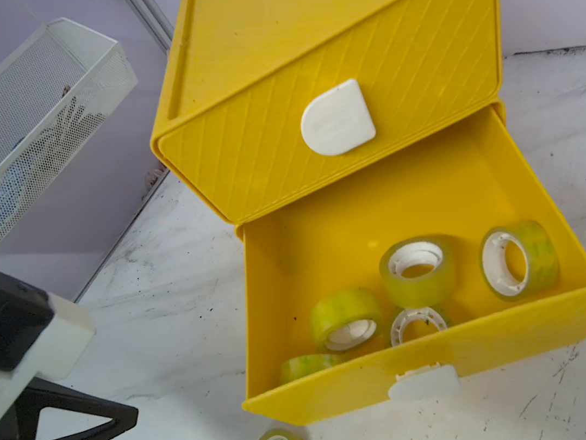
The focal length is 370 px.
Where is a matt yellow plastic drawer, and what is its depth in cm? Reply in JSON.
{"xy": [293, 24], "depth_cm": 20.3}
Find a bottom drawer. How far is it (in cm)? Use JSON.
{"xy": [456, 185], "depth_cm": 28.1}
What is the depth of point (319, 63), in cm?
18.1
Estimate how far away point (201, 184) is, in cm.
21.9
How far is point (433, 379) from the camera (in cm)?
18.7
